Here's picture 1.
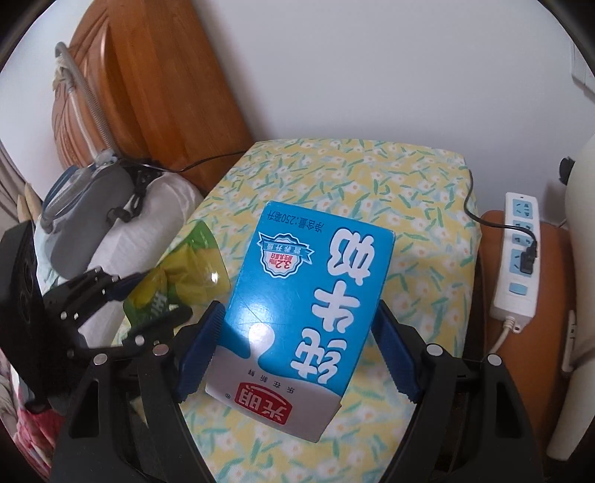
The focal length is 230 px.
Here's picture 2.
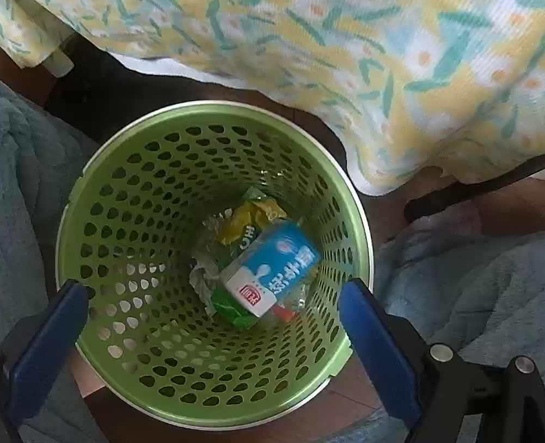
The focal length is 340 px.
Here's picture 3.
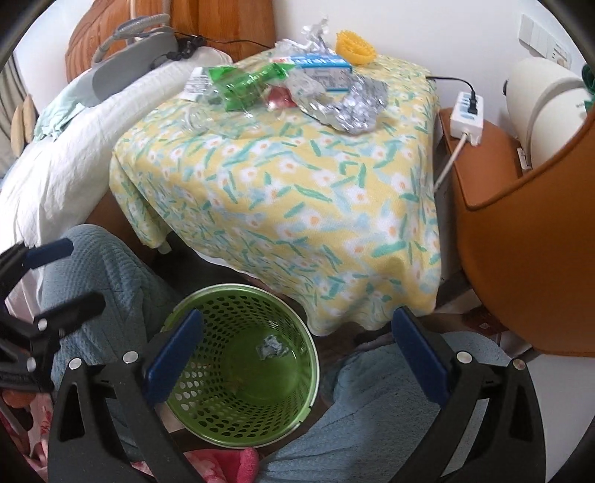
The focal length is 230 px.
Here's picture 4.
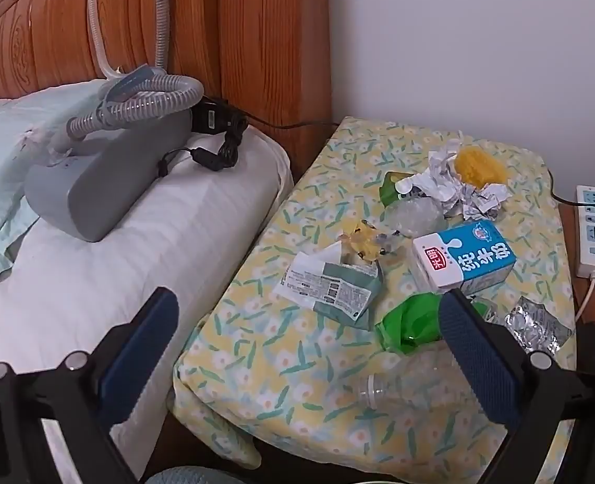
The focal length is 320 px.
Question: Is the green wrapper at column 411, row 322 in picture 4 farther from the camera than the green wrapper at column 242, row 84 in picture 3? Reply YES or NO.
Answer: YES

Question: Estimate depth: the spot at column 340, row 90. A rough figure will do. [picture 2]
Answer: 170 millimeters

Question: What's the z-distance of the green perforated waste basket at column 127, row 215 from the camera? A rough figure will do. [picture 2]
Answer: 343 millimeters

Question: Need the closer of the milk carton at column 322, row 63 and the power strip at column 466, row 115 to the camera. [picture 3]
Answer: The milk carton

